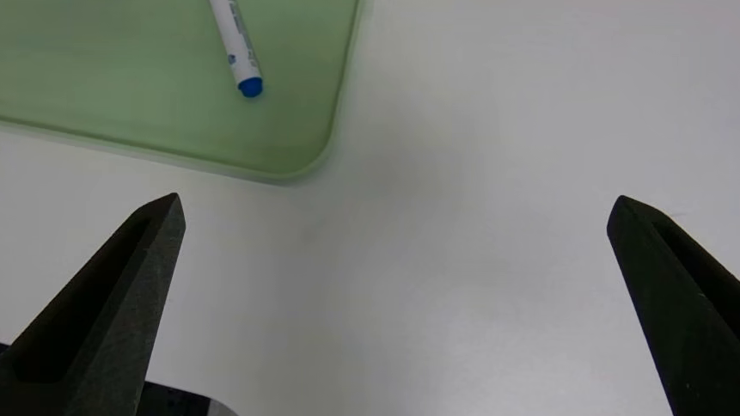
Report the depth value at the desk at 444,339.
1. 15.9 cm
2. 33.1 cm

2

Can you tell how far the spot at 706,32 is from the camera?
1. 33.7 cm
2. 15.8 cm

1

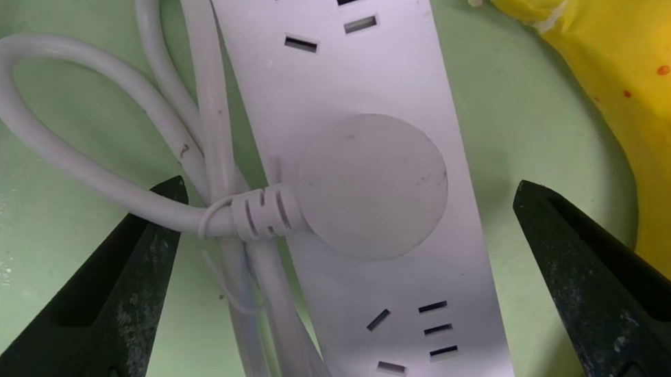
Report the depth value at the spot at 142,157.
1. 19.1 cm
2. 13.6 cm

2

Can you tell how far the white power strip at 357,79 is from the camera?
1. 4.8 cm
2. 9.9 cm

2

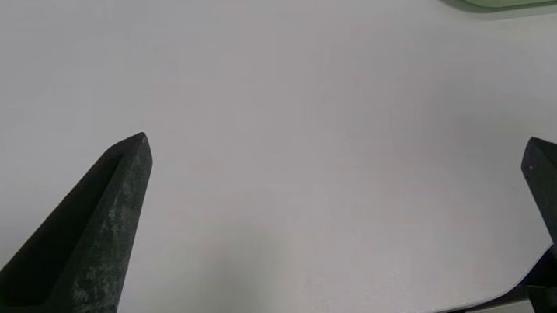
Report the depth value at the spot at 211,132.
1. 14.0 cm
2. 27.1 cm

2

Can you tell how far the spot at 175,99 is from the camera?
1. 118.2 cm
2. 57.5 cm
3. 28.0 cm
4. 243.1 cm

3

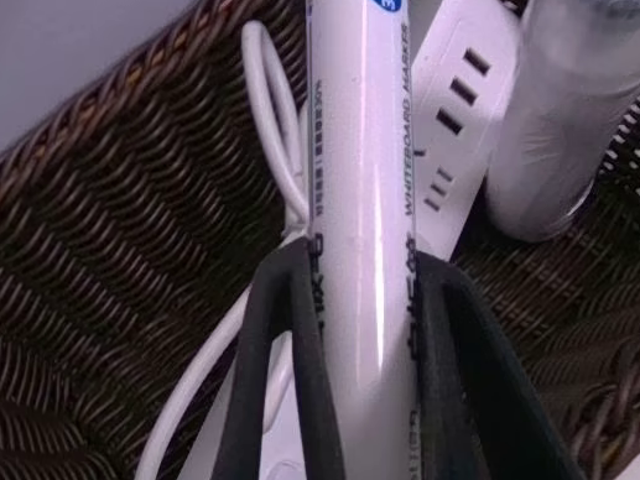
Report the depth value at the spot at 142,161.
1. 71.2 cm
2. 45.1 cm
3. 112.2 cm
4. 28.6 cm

4

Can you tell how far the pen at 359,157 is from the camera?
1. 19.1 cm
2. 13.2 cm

2

